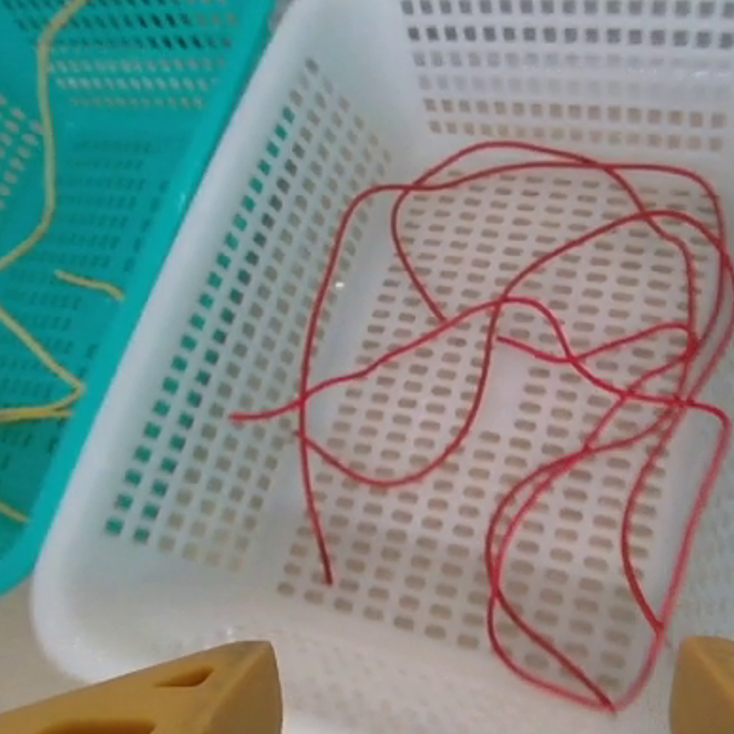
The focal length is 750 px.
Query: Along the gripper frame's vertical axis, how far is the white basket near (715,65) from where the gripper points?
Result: Up: 5.7 centimeters
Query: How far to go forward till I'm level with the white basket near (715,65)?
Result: About 31.5 centimeters
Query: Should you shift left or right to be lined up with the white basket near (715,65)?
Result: Right
